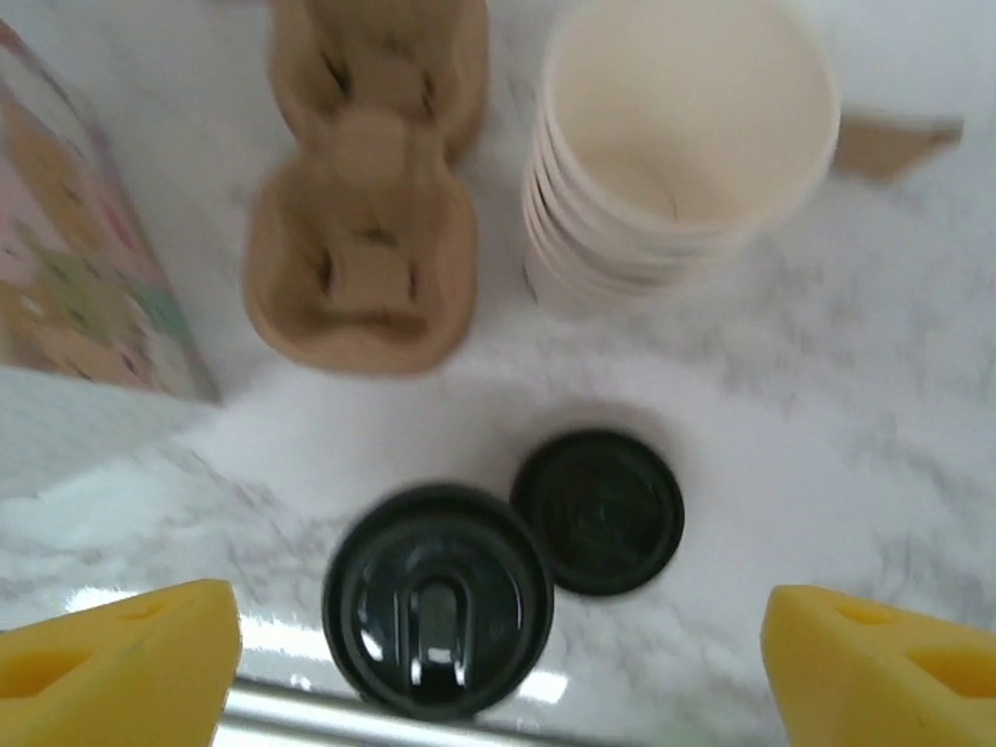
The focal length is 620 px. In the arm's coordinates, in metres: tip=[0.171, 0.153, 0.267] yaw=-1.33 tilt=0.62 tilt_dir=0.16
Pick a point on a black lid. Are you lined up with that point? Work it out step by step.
Black lid: at (438, 599)
Where the gripper would land if it went straight down: (479, 532)
Offset right in the picture: about -0.015 m
Offset up in the picture: about -0.023 m
Picture right, in the arm's axes = (cos(yaw), sin(yaw)) = (cos(-1.33), sin(-1.33)) = (0.238, -0.971)
Picture up, in the arm's axes = (-sin(yaw), cos(yaw)) = (0.971, 0.238)
Move = offset right * picture right + offset up * picture up = -0.015 * (0.238, -0.971) + (-0.023) * (0.971, 0.238) = (-0.026, 0.009) m
Target = tip + move = (0.171, 0.153) + (-0.026, 0.009) = (0.145, 0.162) m
Length of the move = sqrt((-0.026)^2 + 0.009^2) = 0.028 m
Lined up (within 0.02 m)? 0.028 >= 0.02, so no
